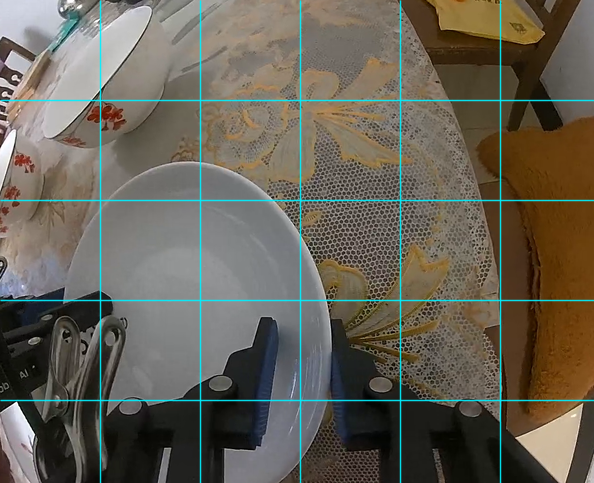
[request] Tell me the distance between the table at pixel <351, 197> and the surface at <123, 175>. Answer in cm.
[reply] I'd say 16.8 cm.
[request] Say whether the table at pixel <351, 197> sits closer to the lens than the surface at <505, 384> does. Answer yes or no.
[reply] yes
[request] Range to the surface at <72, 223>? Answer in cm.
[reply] The camera is 20.5 cm from the surface at <72, 223>.
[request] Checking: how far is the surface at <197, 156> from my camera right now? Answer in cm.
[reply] That's 17.3 cm.
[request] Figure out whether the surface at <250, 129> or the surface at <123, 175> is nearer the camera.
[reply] The nearer one is the surface at <250, 129>.
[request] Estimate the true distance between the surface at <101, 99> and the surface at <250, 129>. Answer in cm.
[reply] 9.7 cm
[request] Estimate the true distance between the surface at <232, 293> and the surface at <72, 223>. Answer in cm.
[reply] Close to 18.5 cm.
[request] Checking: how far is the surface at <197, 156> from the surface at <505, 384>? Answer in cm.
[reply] Around 48.7 cm, point to point.
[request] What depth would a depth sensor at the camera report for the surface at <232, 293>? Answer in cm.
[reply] Maybe 13.7 cm.
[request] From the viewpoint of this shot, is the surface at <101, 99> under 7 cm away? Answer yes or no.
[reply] no
